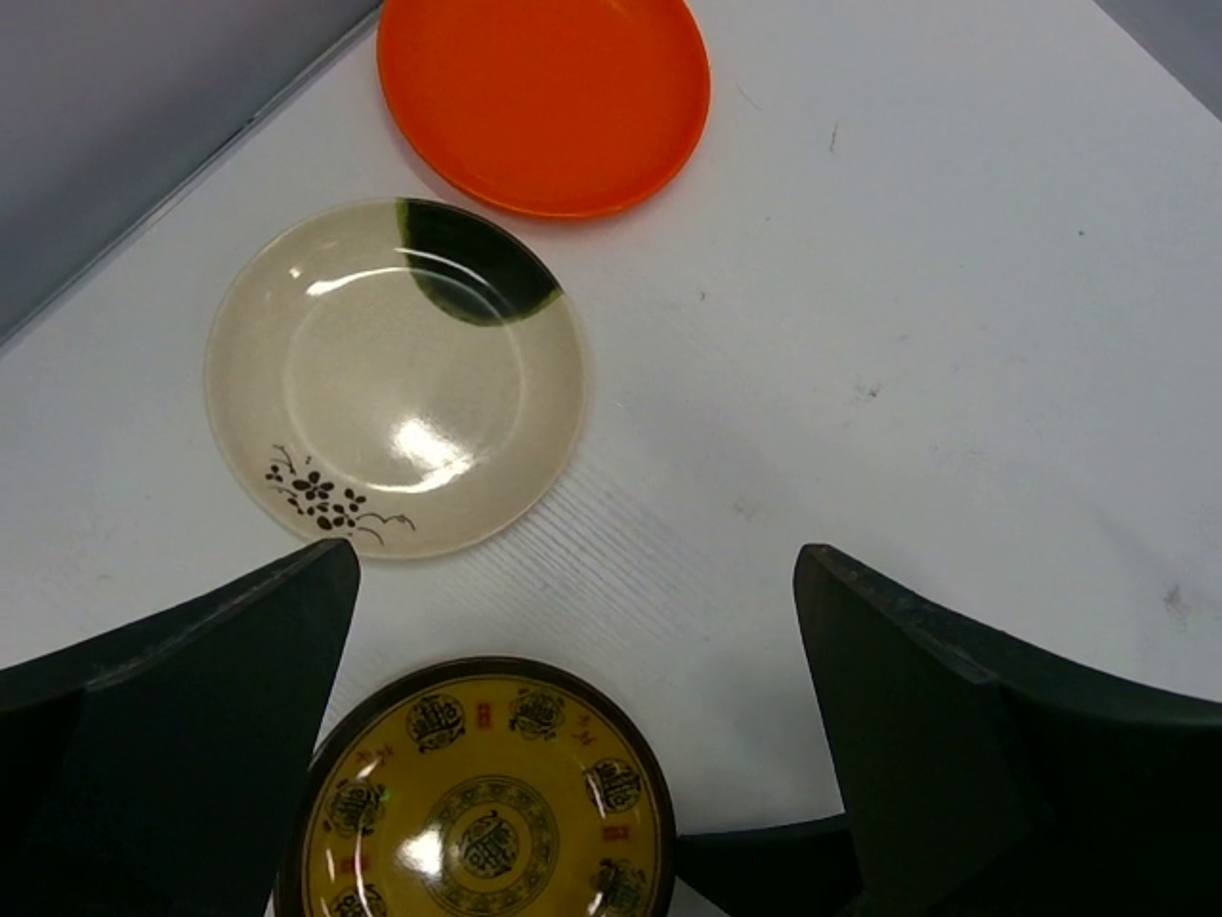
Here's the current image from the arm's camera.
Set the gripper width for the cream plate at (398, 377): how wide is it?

About 6.0 inches.

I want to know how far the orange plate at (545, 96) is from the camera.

About 13.5 inches.

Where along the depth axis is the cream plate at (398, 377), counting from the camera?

About 12.4 inches.

